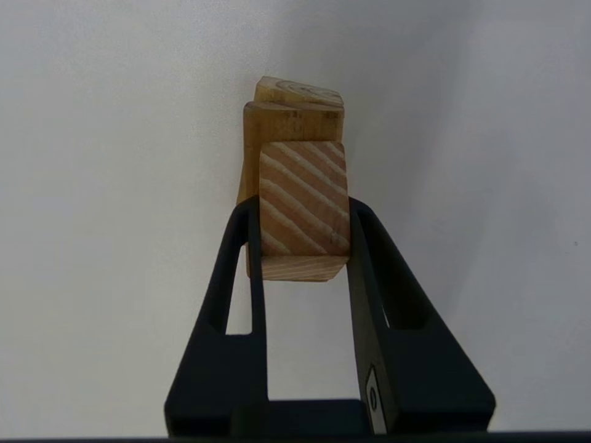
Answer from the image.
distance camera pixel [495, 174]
approximately 165 mm

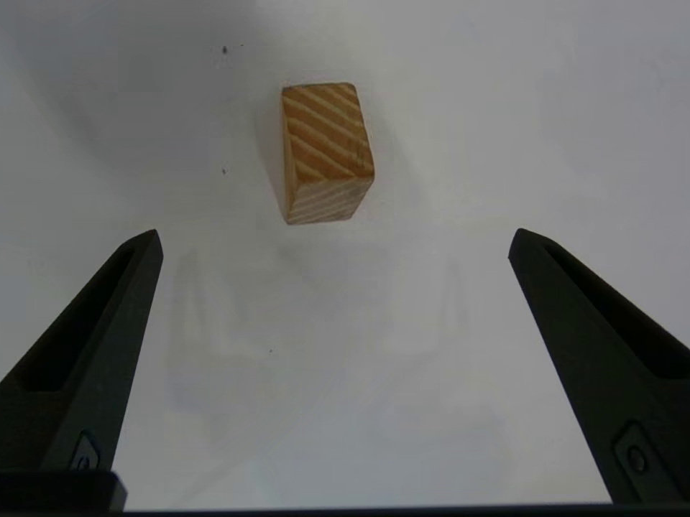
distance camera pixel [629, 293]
approximately 249 mm

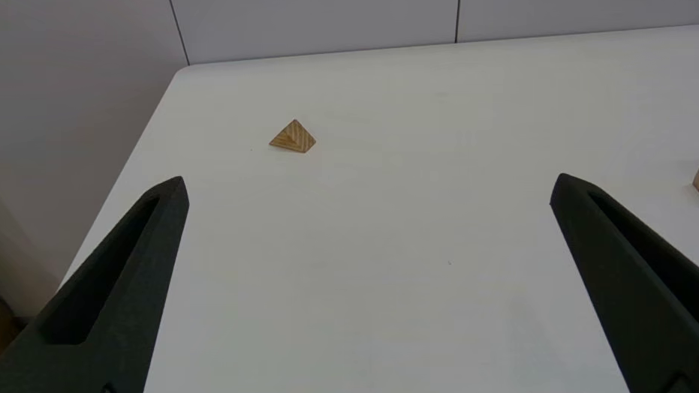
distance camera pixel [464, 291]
approximately 367 mm

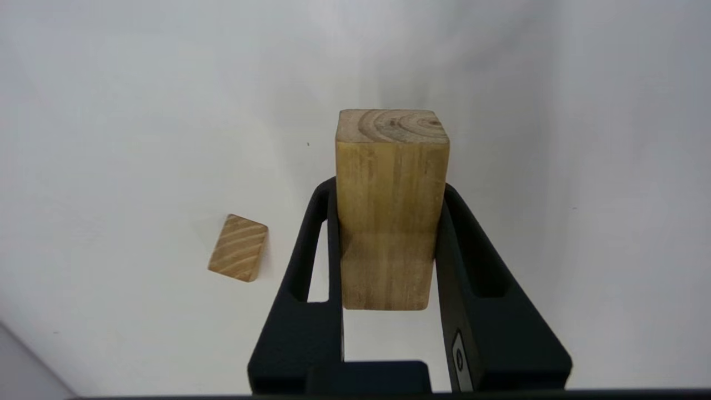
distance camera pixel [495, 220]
approximately 200 mm

